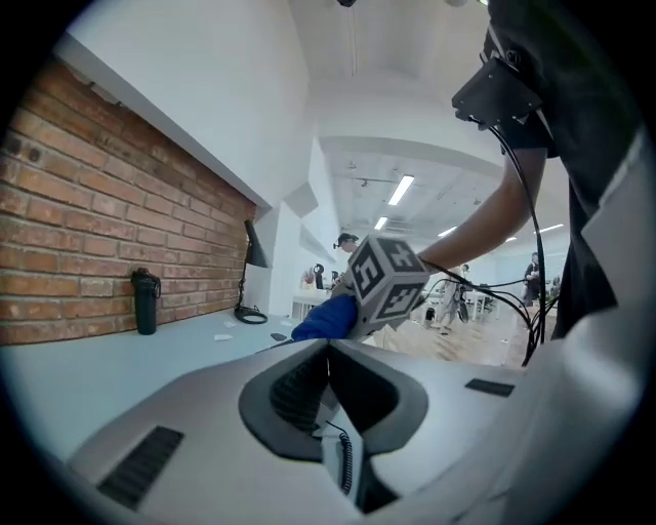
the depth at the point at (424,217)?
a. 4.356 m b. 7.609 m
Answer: a
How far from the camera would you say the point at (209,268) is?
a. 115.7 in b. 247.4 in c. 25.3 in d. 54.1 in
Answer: c
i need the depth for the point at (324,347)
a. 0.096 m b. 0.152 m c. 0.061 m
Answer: a
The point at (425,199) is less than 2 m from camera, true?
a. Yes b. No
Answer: b
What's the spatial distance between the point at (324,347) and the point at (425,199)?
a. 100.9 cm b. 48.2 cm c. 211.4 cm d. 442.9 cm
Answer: d
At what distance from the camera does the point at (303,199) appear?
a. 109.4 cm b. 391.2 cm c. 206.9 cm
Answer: a
